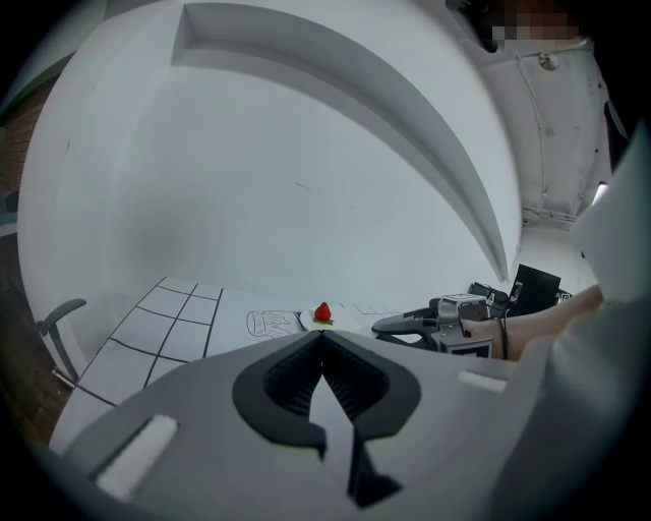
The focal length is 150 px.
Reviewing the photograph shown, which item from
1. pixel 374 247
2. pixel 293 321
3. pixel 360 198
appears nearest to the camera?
pixel 293 321

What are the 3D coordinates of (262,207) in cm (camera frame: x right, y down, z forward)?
(-15.4, -13.2, 35.8)

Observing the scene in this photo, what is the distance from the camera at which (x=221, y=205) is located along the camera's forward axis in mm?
319

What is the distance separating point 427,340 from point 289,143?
50.6 cm

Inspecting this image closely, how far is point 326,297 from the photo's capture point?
50.2 centimetres

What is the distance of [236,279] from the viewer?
1.252ft

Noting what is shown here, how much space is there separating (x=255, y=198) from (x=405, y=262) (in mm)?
591

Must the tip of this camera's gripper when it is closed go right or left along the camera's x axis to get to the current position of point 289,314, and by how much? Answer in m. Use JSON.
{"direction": "left", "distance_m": 0.072}

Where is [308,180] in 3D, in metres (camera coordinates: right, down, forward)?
(-0.042, -0.210, 0.378)

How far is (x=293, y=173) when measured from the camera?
14.14 inches

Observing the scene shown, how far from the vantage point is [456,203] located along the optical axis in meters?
0.65

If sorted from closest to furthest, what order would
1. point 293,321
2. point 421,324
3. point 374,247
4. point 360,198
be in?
point 421,324 < point 293,321 < point 360,198 < point 374,247

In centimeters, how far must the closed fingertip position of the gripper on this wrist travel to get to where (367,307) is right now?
34.0

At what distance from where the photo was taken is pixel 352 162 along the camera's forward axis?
0.40 m

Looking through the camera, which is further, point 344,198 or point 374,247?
point 374,247

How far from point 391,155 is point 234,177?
486mm

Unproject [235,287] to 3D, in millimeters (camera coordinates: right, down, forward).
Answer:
(-246, 77, 386)

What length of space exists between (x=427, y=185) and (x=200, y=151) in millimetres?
779

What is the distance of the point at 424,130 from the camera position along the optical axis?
1.319 feet

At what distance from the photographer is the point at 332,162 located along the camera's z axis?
38.4 centimetres

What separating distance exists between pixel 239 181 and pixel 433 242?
0.81 meters

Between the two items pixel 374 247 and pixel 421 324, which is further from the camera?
pixel 374 247

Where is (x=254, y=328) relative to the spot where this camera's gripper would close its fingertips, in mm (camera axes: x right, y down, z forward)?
(-109, 46, 91)

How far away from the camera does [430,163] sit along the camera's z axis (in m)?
0.51

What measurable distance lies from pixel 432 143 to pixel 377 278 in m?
0.59

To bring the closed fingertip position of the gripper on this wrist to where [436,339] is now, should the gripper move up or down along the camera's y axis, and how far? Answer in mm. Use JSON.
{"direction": "down", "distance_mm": 52}
